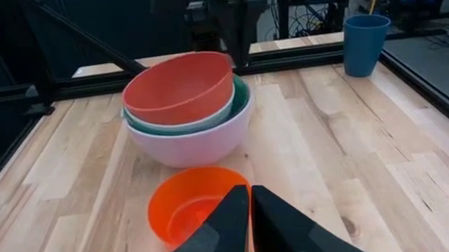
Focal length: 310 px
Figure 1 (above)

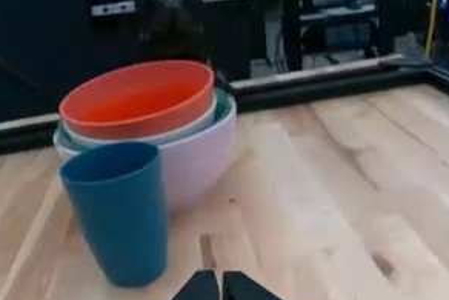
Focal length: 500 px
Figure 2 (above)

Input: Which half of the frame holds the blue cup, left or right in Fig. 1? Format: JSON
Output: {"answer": "right"}
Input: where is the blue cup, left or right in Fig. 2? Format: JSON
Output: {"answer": "left"}
